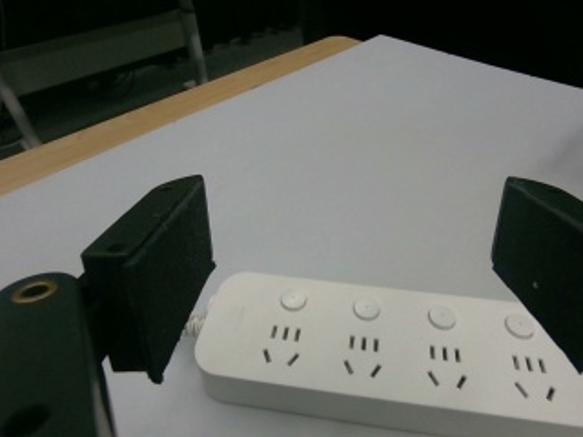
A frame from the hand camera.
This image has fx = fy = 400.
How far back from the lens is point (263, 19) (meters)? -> 2.914 meters
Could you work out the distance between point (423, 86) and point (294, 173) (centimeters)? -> 26.4 centimeters
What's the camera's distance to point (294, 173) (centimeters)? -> 38.1 centimeters
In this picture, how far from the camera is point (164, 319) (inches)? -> 3.4 inches
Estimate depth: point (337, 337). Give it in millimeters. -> 213 millimeters
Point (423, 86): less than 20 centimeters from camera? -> Nope
